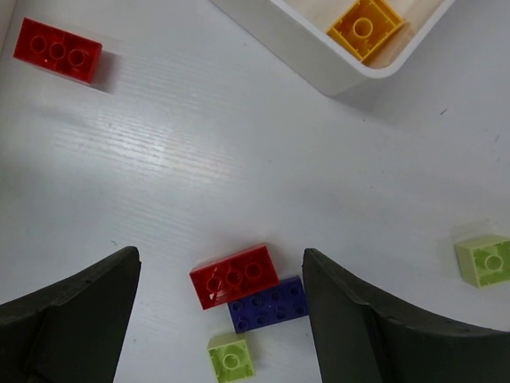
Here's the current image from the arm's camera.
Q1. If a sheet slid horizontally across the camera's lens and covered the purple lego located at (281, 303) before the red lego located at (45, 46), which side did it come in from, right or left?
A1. right

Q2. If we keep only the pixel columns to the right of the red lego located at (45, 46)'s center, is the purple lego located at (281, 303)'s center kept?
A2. yes

